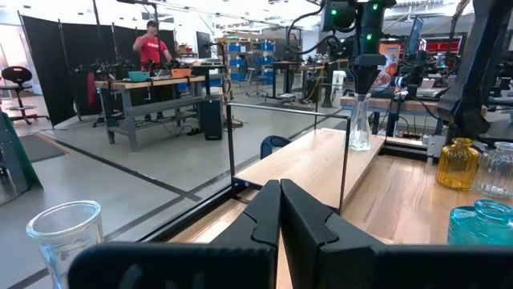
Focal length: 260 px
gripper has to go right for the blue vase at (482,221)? yes
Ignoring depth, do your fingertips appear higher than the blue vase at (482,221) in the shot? yes
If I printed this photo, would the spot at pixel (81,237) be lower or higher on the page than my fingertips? lower
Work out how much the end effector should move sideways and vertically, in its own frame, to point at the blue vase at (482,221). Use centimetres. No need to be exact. right by 24 / down by 12
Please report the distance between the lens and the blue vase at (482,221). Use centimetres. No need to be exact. 28
